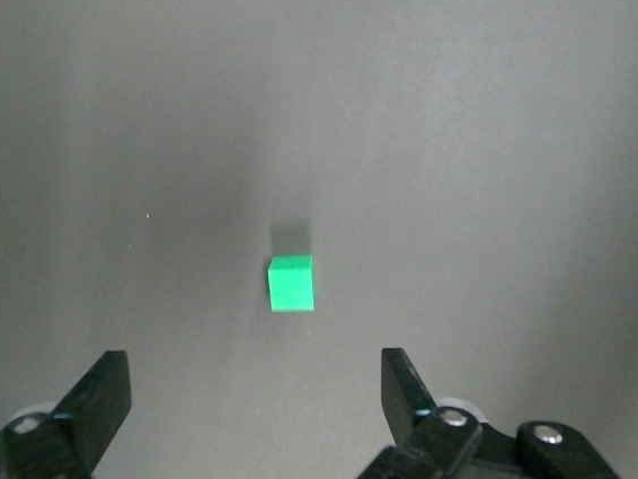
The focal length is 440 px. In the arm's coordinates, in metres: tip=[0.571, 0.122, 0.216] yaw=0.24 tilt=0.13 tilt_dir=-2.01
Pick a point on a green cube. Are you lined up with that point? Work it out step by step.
Green cube: at (291, 283)
Where the gripper would land: (292, 238)
Gap right in the image ≈ 0.001 m
Gap up in the image ≈ -0.030 m
Image right, in the arm's axes = (cos(yaw), sin(yaw)) = (cos(0.24), sin(0.24)) = (0.971, 0.238)
Image up, in the arm's axes = (-sin(yaw), cos(yaw)) = (-0.238, 0.971)
Move = gap right × image right + gap up × image up = 0.001 × (0.971, 0.238) + (-0.030) × (-0.238, 0.971) = (0.008, -0.029) m
Goal = tip + move = (0.571, 0.122) + (0.008, -0.029) = (0.579, 0.093) m
Length of the move = √(0.008² + (-0.029)²) = 0.030 m
Lined up (within 0.02 m)? 0.030 ≥ 0.02, so no
